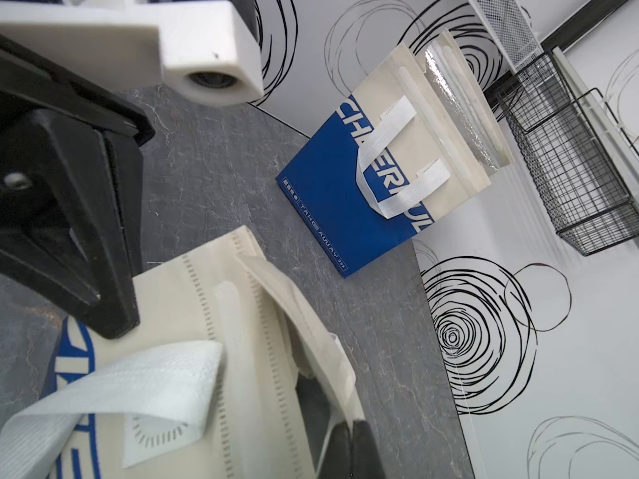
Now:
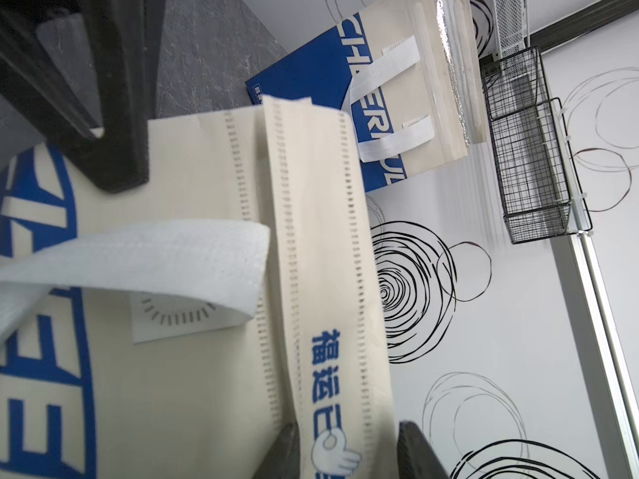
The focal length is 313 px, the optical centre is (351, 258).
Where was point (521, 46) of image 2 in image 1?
[538, 53]
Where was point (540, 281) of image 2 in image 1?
[636, 291]
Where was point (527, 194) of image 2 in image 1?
[587, 197]
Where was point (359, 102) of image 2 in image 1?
[370, 167]
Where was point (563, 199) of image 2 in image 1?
[633, 192]
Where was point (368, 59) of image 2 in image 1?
[370, 128]
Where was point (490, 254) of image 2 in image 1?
[563, 271]
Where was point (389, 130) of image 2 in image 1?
[405, 183]
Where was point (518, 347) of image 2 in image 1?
[629, 376]
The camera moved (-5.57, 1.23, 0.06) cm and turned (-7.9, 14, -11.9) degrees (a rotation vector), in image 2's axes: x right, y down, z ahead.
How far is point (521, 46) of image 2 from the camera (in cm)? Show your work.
Match in image 1: (538, 53)
Lens distortion: small, but non-square pixels can throw off triangulation
Depth ≈ 62.0 cm
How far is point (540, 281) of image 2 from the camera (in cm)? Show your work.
Match in image 1: (636, 291)
Lens distortion: small
Corrected for the turn = (636, 291) rotated by (7.9, -14, 11.9) degrees = (511, 287)
Disparity in x = 511 - 540 = -29 px
Pixels from centre = 511 - 351 = 160 px
Depth = (focal length × move right - pixels from centre × move ahead) / disparity = (313 × (-5.57) - 160 × 0.06) / (-29) = (-1743.41 - 9.6) / (-29) = -1753.01 / (-29) = 60.4 cm
